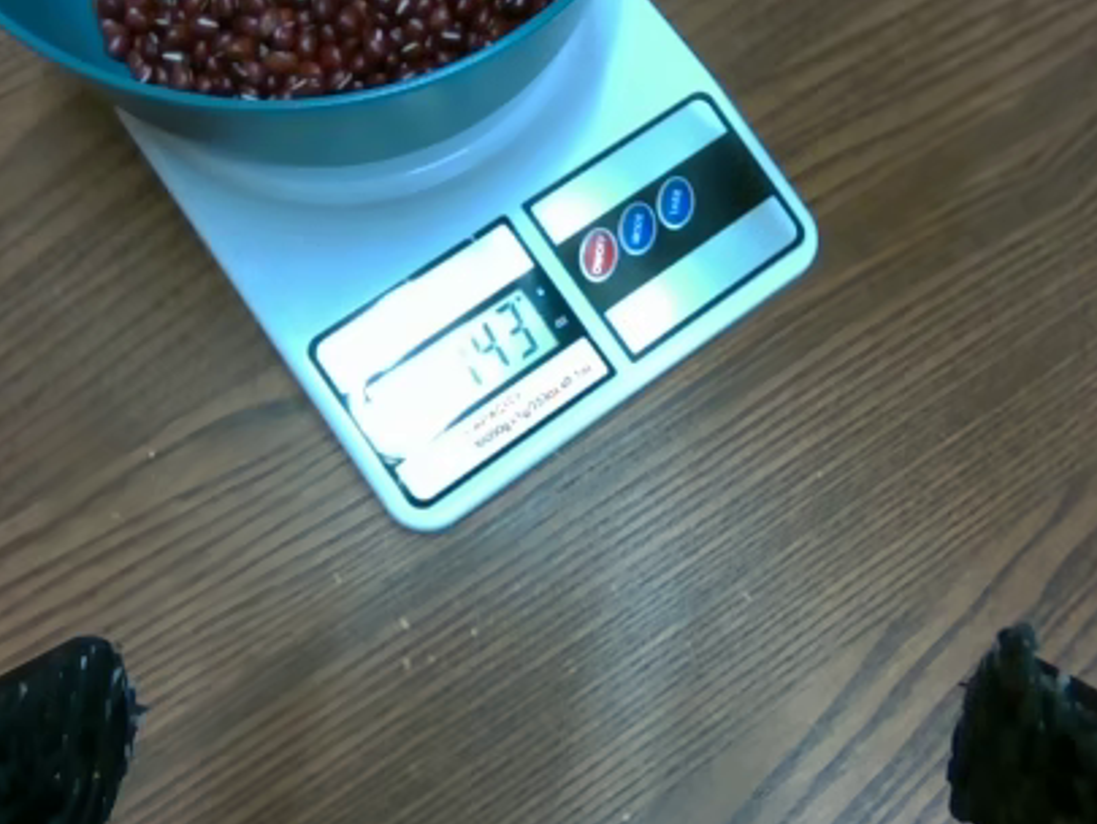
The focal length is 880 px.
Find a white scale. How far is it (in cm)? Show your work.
Pixel: (488, 277)
Endpoints: (269, 334), (685, 49)
Size in the image = √((685 - 269)² + (334 - 49)²) = 504 px
Real size ≈ 14.9 cm
Depth = focal length · real size / size in the image = 880 · 14.9 / 504 = 26.0 cm
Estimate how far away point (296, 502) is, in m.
0.250
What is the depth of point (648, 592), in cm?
25.2
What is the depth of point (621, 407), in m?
0.264
